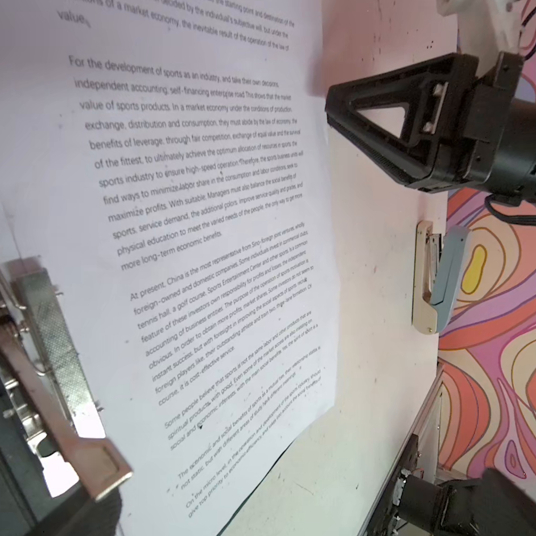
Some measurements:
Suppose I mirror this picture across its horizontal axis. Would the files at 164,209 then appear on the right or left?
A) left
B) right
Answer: A) left
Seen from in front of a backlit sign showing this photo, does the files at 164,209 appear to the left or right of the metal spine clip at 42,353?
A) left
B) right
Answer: B) right
